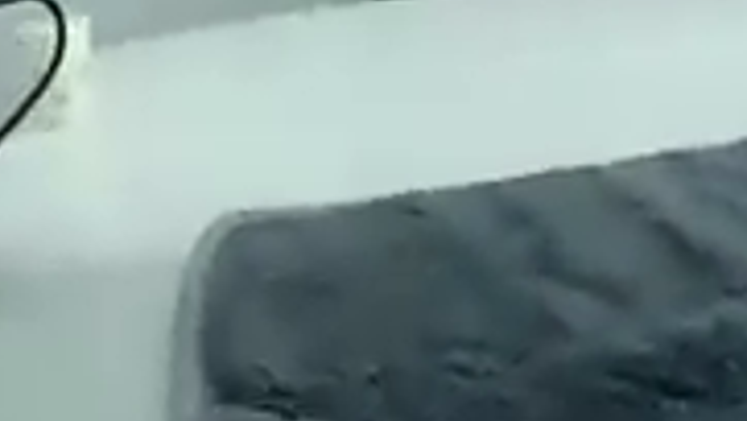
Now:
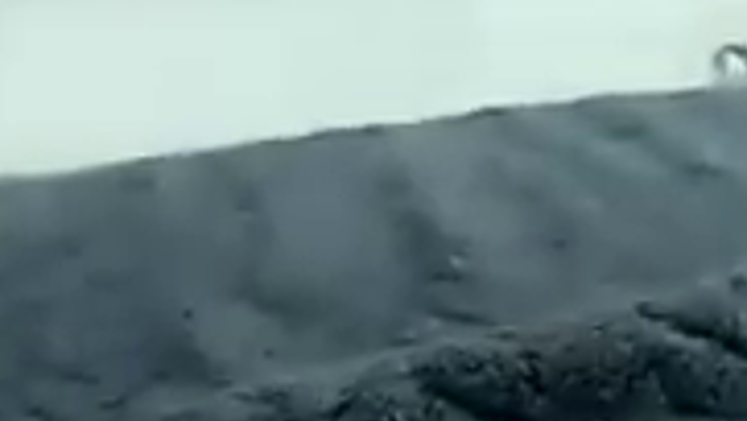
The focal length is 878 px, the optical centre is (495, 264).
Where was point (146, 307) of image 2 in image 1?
[496, 297]
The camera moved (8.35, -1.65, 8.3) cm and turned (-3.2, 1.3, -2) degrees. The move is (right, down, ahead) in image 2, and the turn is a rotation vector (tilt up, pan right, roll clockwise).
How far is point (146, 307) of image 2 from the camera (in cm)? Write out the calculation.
Same point in image 1: (496, 297)
Lens distortion: too large to triangulate
Depth ≈ 21.3 cm
